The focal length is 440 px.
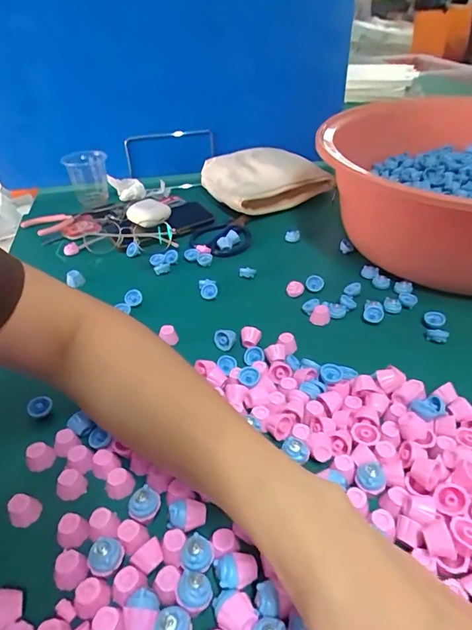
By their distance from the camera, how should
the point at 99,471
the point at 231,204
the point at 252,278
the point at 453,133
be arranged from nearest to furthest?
the point at 99,471, the point at 252,278, the point at 231,204, the point at 453,133

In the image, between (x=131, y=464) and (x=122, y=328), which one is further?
(x=131, y=464)

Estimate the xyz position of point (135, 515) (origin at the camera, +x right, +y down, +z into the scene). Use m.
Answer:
(-0.065, 0.129, 0.283)

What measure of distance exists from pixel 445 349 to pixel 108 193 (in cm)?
55.2

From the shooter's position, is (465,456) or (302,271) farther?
(302,271)

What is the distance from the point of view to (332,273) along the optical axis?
1.717 feet

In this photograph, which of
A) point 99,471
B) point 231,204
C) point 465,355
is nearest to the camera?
point 99,471

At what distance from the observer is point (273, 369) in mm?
393

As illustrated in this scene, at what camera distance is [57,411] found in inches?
14.79

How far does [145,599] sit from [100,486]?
104 mm

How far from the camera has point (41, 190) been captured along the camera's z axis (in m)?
0.735

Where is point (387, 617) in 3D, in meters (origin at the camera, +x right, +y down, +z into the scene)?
(0.057, 0.115, 0.167)

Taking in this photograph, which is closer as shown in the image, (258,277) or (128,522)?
(128,522)

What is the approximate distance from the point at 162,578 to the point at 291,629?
7.7 centimetres

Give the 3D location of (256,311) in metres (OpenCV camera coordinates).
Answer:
(0.024, -0.004, 0.502)

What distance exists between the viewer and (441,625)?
16.7cm

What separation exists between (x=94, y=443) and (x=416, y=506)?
23.2 centimetres

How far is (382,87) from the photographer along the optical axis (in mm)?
1225

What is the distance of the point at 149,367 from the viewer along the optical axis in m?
0.269

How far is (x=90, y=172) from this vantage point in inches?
28.00

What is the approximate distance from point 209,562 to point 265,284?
31.9cm

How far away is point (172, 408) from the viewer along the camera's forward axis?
24.9cm

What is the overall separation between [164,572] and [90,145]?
673 millimetres
